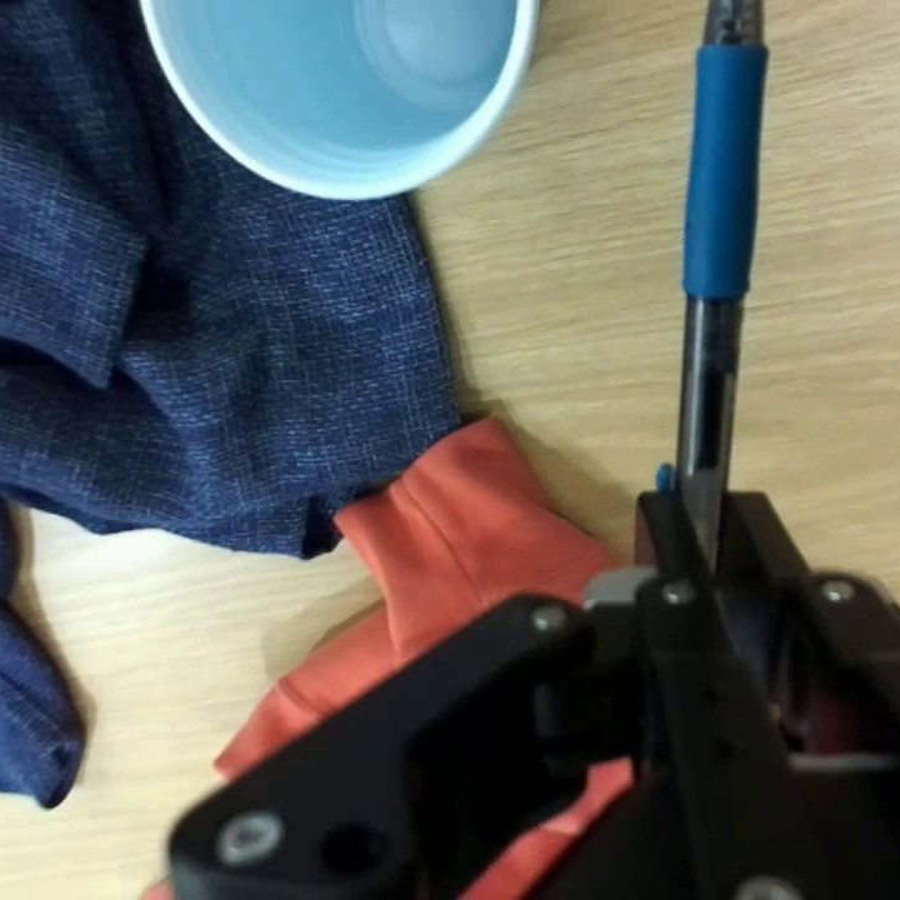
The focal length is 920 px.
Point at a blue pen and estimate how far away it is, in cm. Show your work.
Pixel: (730, 91)
Opposite edges: (684, 281), (749, 285)
Size in pixels = √((749 − 684)² + (285 − 281)²) = 65 px
Real size ≈ 1.0 cm
Depth = focal length × real size ÷ size in pixels = 920 × 1.0 ÷ 65 = 14.2 cm
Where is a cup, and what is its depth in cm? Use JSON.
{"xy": [346, 91], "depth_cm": 29.1}
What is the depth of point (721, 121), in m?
0.138
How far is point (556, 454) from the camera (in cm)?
39.0
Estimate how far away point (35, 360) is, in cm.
38.5
